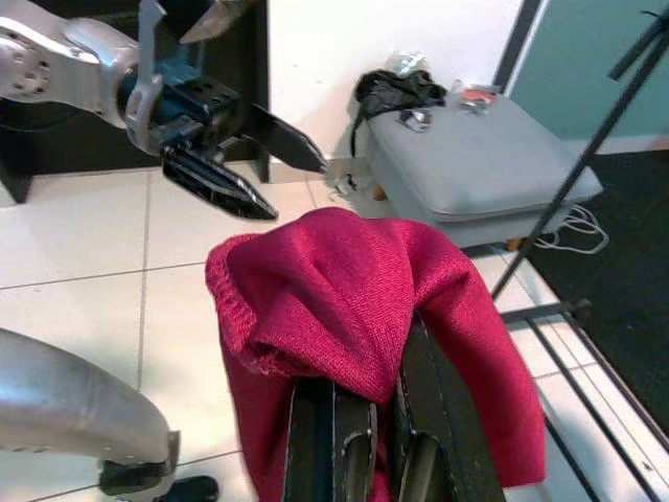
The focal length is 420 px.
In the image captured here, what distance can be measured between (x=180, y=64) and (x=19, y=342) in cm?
28.5

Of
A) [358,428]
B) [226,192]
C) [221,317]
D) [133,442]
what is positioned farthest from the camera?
[133,442]

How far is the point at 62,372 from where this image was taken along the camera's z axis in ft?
1.282

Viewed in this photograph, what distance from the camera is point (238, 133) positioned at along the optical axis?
316mm

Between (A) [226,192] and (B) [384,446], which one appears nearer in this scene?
(B) [384,446]

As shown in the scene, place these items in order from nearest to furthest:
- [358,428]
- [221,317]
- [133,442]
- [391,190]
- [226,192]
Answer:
[358,428], [221,317], [226,192], [133,442], [391,190]

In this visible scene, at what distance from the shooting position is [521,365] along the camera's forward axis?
0.103 metres

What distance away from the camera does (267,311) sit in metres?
0.086

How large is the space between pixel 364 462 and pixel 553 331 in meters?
1.216

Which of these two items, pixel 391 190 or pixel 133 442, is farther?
pixel 391 190

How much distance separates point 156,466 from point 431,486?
0.603 meters

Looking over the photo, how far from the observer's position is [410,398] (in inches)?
2.73

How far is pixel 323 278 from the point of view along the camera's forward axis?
8.0cm

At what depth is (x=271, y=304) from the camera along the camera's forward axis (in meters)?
0.085

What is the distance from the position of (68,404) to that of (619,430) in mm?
1103

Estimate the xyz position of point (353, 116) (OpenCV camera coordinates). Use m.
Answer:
(0.060, -0.410, 1.336)

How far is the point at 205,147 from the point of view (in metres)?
0.274

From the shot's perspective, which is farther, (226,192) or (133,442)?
(133,442)

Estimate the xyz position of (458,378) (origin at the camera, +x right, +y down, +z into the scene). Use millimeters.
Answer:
(22, 24, 76)

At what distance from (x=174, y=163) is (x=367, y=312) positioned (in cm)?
22.0

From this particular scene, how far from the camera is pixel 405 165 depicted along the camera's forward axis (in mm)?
1054

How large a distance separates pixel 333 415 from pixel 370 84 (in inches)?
49.50

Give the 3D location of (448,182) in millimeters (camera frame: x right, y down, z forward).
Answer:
(268, -149, 988)
